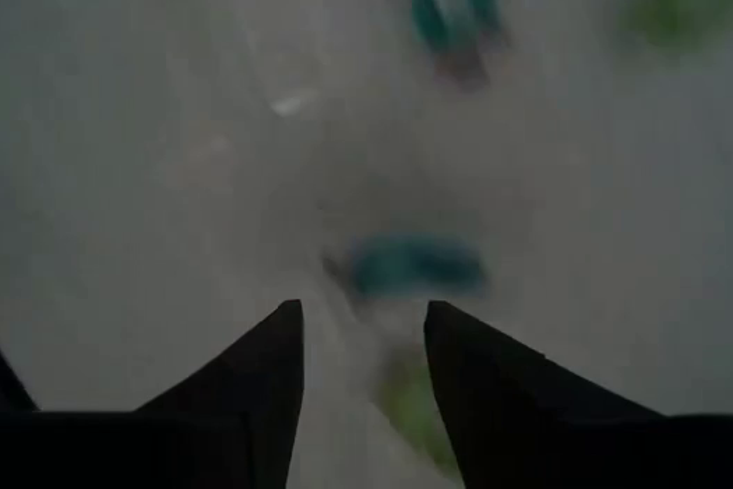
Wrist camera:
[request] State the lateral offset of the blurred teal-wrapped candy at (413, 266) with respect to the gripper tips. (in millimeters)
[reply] Right: 19 millimeters
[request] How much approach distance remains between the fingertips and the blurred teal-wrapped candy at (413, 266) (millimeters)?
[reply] ~48 millimeters
